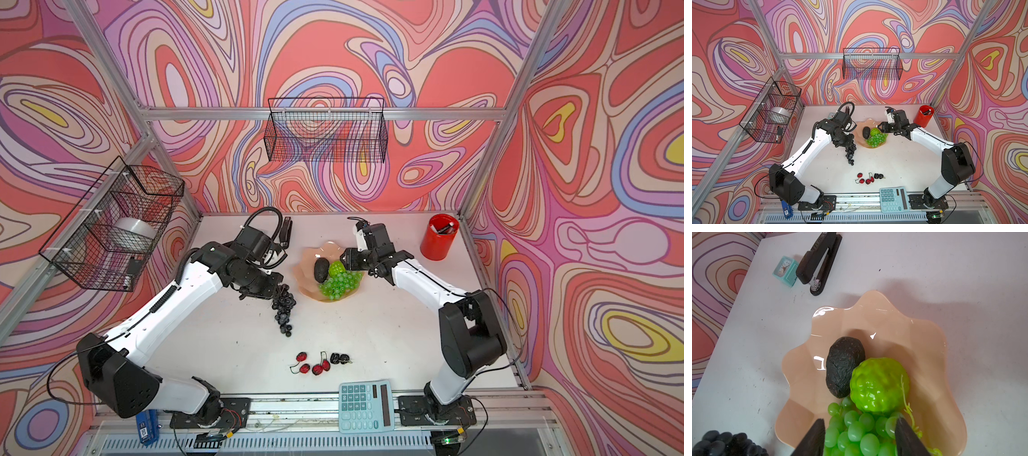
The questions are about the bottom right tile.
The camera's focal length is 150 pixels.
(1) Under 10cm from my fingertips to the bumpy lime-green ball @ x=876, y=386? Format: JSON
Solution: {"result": true}
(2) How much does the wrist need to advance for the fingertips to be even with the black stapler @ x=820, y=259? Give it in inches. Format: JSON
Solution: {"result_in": 12.5}
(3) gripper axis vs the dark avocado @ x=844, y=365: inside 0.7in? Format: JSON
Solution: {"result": false}
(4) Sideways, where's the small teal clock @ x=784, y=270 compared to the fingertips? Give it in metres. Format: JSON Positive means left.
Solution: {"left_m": 0.192}
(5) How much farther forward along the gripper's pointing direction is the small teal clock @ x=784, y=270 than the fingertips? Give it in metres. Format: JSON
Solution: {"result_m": 0.369}
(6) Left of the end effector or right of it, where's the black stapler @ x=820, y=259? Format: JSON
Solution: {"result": "left"}
